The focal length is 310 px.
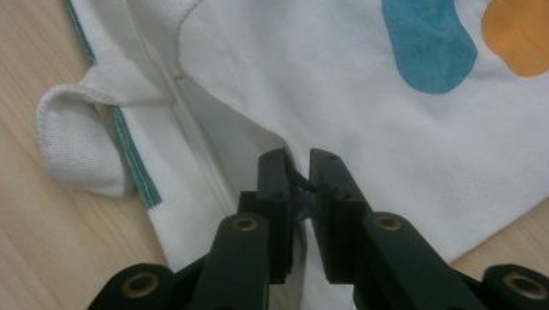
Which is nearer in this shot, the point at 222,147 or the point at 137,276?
the point at 137,276

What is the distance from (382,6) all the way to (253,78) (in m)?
0.088

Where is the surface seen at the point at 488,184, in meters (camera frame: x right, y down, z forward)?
(0.113, 0.016, 0.164)

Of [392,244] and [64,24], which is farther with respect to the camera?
[64,24]

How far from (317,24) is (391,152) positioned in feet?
0.261

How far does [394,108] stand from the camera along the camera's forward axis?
0.169 metres

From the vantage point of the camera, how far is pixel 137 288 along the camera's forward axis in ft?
0.181

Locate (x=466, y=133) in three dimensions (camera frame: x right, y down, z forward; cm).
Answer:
(10.7, -1.2, 17.2)

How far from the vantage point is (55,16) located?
0.539 ft

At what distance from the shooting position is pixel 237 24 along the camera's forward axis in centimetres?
16.0

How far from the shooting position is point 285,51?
0.162 meters

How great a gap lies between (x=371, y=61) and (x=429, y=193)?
3.03 inches

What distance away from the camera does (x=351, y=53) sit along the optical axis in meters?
0.170

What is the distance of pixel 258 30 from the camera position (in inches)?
6.36

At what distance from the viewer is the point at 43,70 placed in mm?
156

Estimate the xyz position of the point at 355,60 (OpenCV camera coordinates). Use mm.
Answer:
(45, -52, 170)

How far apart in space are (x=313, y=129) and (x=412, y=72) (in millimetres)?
71

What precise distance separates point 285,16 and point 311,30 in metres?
0.016

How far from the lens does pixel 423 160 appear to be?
163mm

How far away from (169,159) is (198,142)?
0.044 feet

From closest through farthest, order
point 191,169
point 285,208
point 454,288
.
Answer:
point 454,288
point 285,208
point 191,169

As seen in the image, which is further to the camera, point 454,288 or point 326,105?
point 326,105

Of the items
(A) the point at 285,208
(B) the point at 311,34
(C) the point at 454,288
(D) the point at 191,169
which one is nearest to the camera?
(C) the point at 454,288
